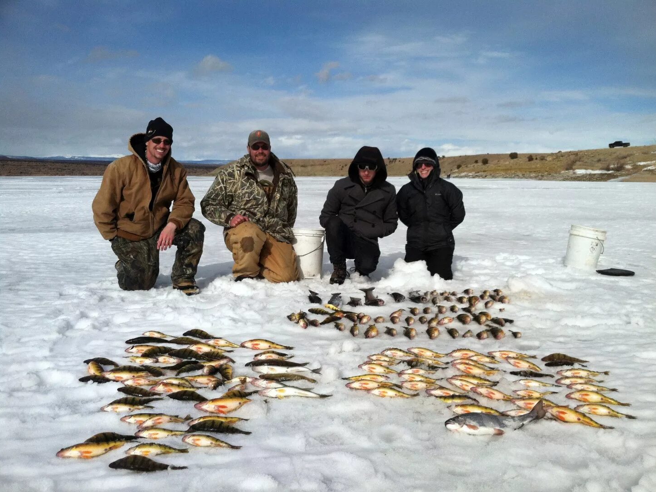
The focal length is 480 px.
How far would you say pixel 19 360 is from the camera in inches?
141

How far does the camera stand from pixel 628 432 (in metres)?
2.69

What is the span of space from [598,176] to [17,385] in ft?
131

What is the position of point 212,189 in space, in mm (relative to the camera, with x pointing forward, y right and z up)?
(5906, -1435, 703)

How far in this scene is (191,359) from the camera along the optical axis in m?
3.69

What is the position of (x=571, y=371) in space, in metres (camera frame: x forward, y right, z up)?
(3.59, 1.84, -0.94)

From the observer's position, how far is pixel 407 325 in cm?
484

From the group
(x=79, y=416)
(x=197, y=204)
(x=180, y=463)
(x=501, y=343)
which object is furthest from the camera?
(x=197, y=204)

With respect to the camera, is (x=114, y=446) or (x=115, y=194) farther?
(x=115, y=194)

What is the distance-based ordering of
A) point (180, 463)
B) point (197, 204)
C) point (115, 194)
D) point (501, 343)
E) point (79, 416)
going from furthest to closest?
point (197, 204)
point (115, 194)
point (501, 343)
point (79, 416)
point (180, 463)

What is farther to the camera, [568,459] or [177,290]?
[177,290]

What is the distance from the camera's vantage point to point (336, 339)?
4.41 metres

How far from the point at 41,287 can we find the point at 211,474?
4689mm

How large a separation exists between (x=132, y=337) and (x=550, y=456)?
11.1 feet

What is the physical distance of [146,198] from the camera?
527cm

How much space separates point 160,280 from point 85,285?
882mm

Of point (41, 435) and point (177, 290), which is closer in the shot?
point (41, 435)

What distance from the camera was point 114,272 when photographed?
274 inches

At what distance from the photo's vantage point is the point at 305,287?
5.99 metres

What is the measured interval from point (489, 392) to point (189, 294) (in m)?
3.62

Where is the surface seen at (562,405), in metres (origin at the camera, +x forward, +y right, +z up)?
(3.07, 1.51, -1.03)

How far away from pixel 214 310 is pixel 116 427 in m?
2.27

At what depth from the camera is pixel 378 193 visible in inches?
248
